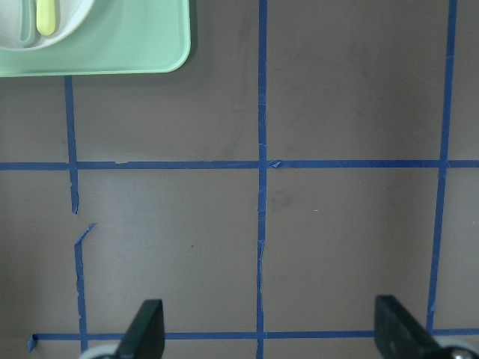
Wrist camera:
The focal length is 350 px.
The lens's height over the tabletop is 17.7 inches.
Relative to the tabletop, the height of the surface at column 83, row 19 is 0.7 inches.
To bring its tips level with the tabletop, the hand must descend 11.7 inches.
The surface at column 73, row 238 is 0.0 inches above the tabletop.
